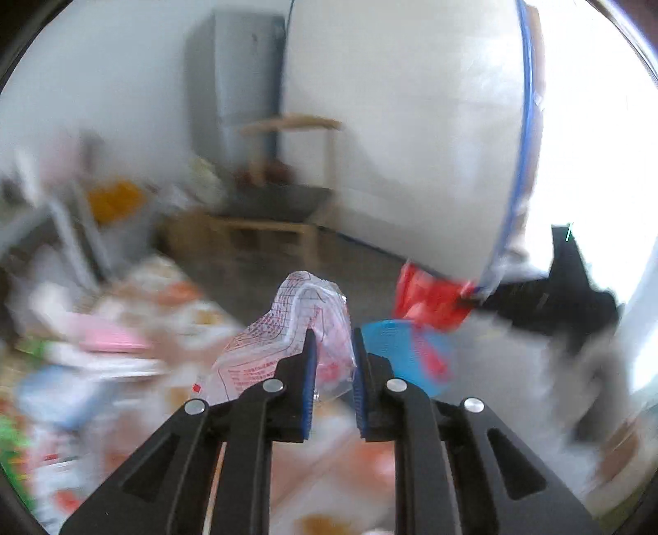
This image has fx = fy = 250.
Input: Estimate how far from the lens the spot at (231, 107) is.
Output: 4.1 ft
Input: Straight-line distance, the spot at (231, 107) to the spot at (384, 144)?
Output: 3.3 ft
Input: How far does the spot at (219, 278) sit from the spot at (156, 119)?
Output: 4.7 ft
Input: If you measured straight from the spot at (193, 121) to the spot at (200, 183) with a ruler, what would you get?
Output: 1.9 ft
